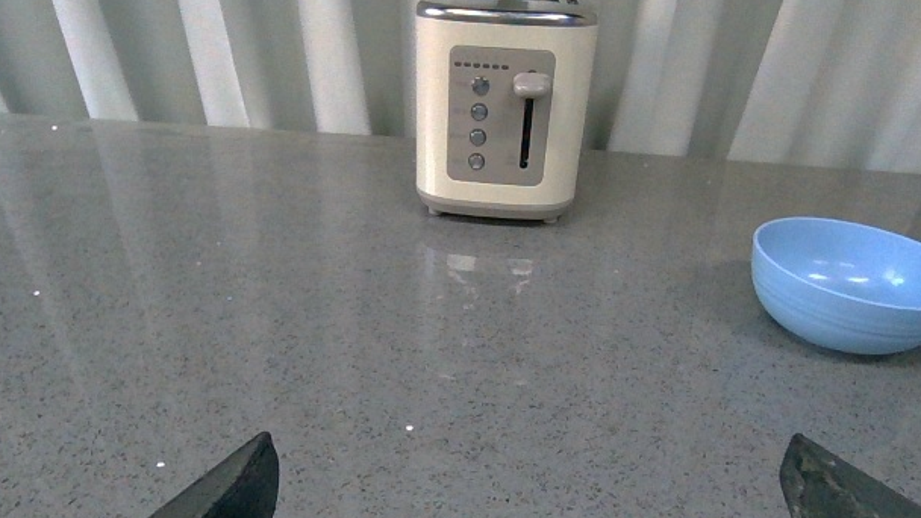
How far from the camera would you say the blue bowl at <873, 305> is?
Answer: 14 in.
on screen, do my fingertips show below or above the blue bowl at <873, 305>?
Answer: Below.
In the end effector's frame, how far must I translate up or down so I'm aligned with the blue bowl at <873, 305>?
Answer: 4 in down.
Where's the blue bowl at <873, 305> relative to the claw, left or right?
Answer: Right.
